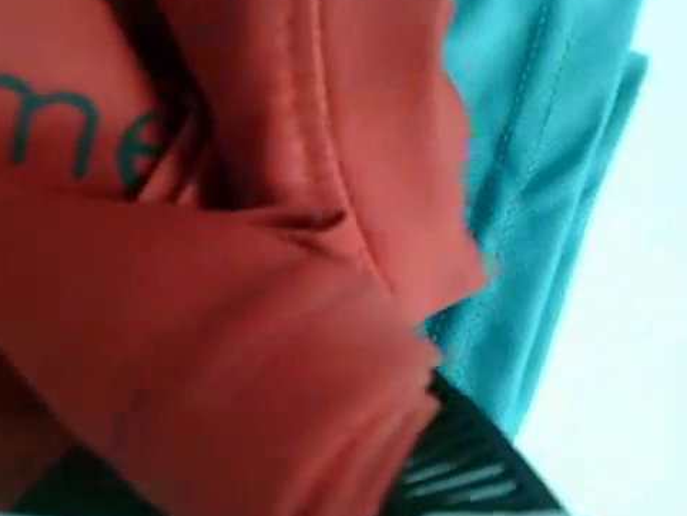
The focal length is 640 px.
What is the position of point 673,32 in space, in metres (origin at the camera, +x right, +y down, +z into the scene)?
(0.111, -0.076, 0.220)

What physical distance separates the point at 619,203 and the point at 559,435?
0.079 metres

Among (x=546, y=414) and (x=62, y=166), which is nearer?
(x=62, y=166)

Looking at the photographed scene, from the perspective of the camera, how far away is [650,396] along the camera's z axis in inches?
8.94

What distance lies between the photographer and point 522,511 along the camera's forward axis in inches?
3.31

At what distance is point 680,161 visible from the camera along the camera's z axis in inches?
8.84

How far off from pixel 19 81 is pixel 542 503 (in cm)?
10.2

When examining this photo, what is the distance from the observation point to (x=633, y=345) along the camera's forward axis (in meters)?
0.223

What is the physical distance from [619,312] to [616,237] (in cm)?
2.6

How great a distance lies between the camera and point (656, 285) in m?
0.225

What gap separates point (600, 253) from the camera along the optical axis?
21.5 cm

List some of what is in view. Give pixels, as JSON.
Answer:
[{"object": "folded teal shirt", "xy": [538, 126]}]

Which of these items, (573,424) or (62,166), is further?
(573,424)

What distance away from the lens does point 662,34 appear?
0.218m

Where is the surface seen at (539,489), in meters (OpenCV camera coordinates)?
(0.026, 0.031, 0.088)

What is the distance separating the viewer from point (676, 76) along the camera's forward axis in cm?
22.1

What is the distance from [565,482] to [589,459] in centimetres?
1.2
